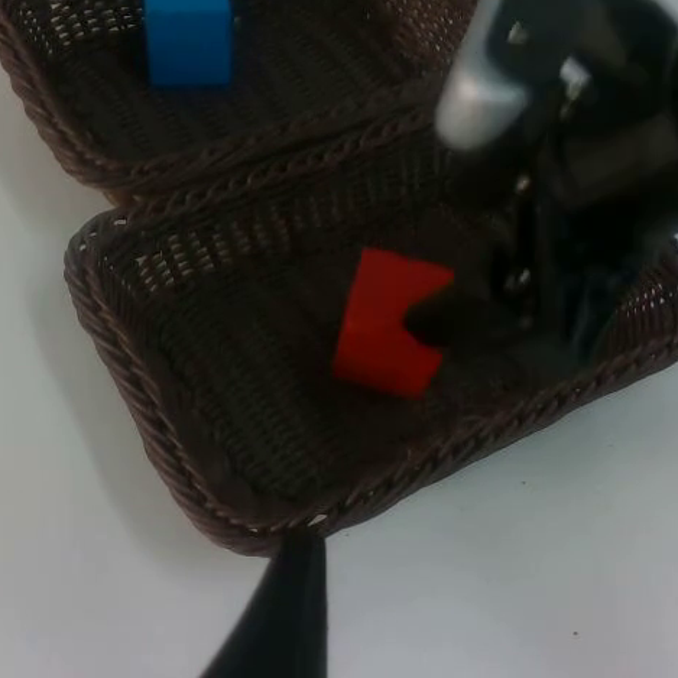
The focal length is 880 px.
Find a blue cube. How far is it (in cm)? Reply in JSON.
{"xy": [187, 33], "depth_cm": 52.5}
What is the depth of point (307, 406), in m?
0.45
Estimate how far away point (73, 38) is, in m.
0.56
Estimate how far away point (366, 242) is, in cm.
51.4
